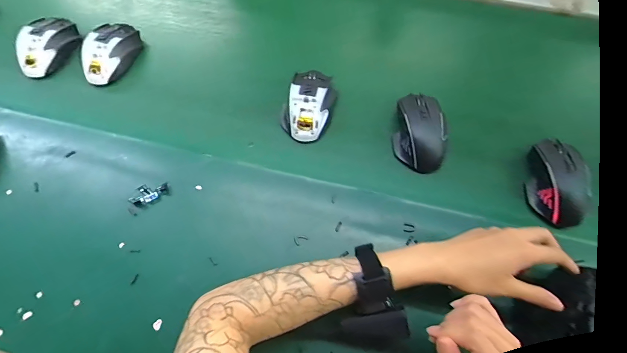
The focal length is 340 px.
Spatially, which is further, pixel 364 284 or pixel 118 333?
pixel 118 333

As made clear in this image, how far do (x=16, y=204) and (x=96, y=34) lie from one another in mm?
284

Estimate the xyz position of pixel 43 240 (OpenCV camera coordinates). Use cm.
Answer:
(-35.4, 8.4, 44.7)

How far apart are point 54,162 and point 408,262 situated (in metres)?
0.508

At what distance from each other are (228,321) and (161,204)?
0.219m

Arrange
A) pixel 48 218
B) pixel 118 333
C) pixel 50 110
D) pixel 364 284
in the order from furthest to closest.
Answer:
pixel 50 110, pixel 48 218, pixel 118 333, pixel 364 284

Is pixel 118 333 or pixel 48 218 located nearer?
pixel 118 333

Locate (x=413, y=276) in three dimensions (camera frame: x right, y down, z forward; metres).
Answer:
(0.101, 0.101, 0.344)

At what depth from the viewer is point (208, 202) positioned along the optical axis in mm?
467

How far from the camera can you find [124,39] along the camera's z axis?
554 mm

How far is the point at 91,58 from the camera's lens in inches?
21.27

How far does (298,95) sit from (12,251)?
43.0 centimetres

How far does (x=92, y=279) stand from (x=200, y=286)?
5.51 inches

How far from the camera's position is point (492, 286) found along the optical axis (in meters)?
0.337

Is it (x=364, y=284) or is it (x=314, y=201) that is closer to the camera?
(x=364, y=284)

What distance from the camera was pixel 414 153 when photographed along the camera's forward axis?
46.5cm

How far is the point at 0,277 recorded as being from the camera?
1.419ft

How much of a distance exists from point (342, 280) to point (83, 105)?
0.510 metres

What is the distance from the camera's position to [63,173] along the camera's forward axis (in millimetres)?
486

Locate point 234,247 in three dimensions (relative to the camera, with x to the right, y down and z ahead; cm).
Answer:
(-10.2, 9.2, 44.2)

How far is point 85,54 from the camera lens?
0.541 m

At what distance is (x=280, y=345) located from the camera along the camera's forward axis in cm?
39.2

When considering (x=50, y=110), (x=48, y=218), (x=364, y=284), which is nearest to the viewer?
(x=364, y=284)
